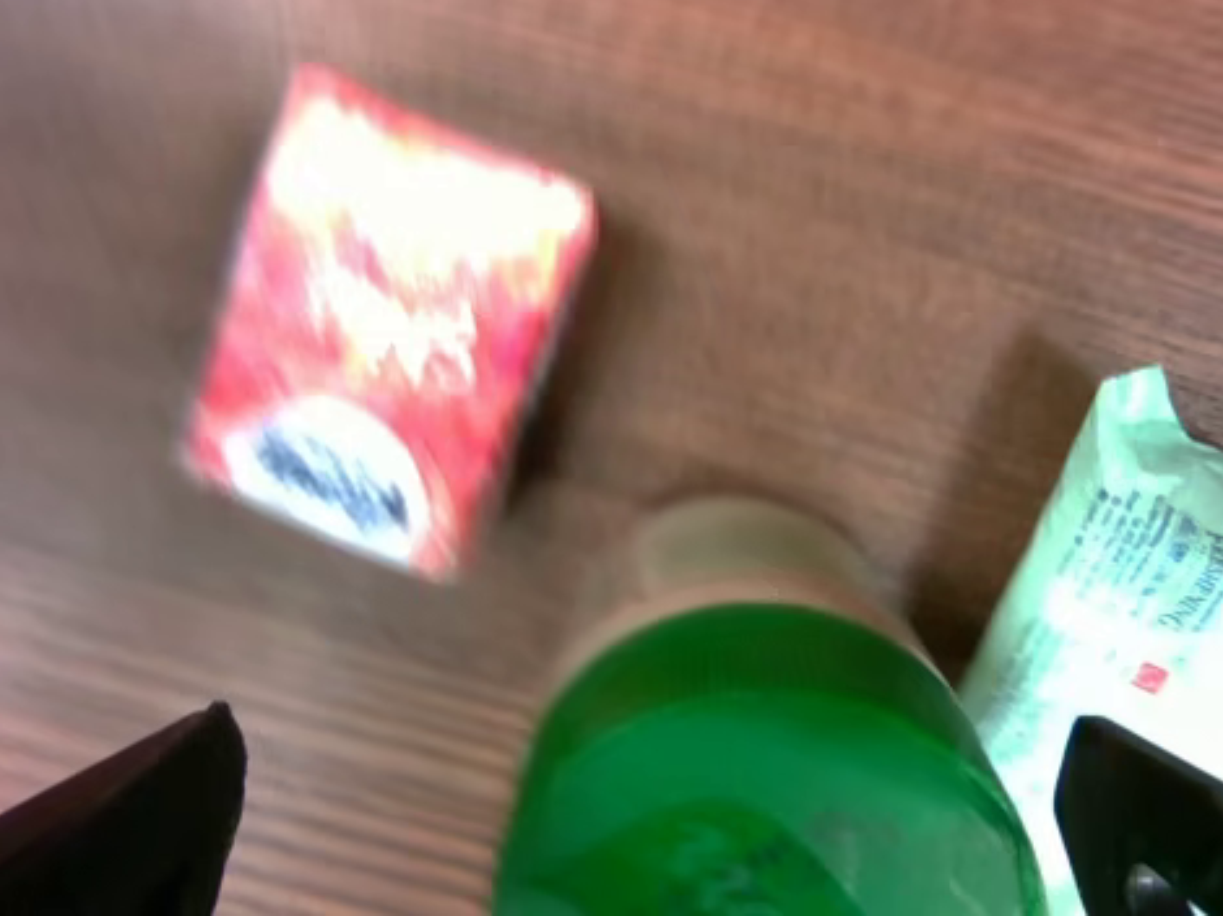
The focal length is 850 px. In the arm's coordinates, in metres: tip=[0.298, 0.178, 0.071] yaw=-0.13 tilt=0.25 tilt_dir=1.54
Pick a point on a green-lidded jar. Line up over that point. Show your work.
Green-lidded jar: pixel (758, 781)
Going straight down, the gripper lands at: (649, 749)
Error right in the image ≈ 0.012 m
Error up in the image ≈ -0.002 m
Image right, in the arm's axes = (cos(yaw), sin(yaw)) = (cos(-0.13), sin(-0.13)) = (0.992, -0.130)
Image up, in the arm's axes = (-sin(yaw), cos(yaw)) = (0.130, 0.992)
Move = error right × image right + error up × image up = 0.012 × (0.992, -0.130) + (-0.002) × (0.130, 0.992) = (0.012, -0.004) m
New position = tip + move = (0.298, 0.178) + (0.012, -0.004) = (0.310, 0.174) m
Distance to move = √(0.012² + (-0.004)²) = 0.013 m
Already lined up (within 0.02 m)? 0.013 < 0.02, so yes
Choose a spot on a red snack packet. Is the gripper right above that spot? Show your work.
Red snack packet: pixel (417, 238)
Going straight down, the gripper lands at: (649, 749)
Error right in the image ≈ -0.040 m
Error up in the image ≈ 0.060 m
Image right, in the arm's axes = (cos(yaw), sin(yaw)) = (cos(-0.13), sin(-0.13)) = (0.992, -0.130)
Image up, in the arm's axes = (-sin(yaw), cos(yaw)) = (0.130, 0.992)
Move = error right × image right + error up × image up = -0.040 × (0.992, -0.130) + 0.060 × (0.130, 0.992) = (-0.032, 0.065) m
New position = tip + move = (0.298, 0.178) + (-0.032, 0.065) = (0.266, 0.243) m
Distance to move = √((-0.032)² + 0.065²) = 0.072 m
Lined up (within 0.02 m)? 0.072 ≥ 0.02, so no
